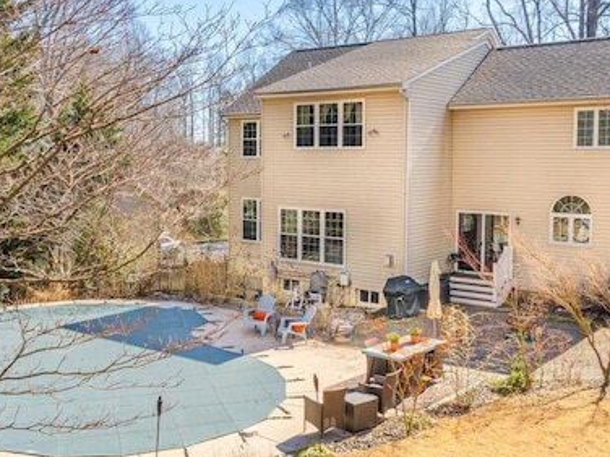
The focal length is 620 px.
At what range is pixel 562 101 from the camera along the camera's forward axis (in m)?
15.8

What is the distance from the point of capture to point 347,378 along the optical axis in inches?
453

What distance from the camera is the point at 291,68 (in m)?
22.7

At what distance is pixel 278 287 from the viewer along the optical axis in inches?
705

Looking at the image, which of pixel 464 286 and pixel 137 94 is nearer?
pixel 137 94

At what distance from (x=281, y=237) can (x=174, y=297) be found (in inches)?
146

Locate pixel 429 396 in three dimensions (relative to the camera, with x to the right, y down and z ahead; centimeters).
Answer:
(207, 280, 1059)

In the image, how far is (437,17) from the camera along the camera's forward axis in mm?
35082

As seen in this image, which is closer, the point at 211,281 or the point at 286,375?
the point at 286,375

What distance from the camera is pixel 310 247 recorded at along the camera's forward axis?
18179mm

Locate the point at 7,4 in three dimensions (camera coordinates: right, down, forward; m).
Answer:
(-2.04, -1.54, 4.16)

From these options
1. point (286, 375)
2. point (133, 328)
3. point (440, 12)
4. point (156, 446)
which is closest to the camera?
point (133, 328)

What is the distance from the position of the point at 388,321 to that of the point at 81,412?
805 centimetres

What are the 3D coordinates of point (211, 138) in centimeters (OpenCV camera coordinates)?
(-314, -304, 2079)

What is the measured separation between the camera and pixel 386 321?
51.4 ft

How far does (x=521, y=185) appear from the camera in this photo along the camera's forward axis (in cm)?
1701

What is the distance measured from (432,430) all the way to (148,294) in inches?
472

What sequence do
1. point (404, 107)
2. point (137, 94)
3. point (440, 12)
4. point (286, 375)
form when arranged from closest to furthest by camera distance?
point (137, 94) < point (286, 375) < point (404, 107) < point (440, 12)

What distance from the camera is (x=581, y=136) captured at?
632 inches

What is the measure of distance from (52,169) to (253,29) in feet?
6.49

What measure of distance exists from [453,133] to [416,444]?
1135 centimetres

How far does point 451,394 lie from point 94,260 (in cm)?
1007

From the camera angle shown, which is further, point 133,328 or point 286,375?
point 286,375
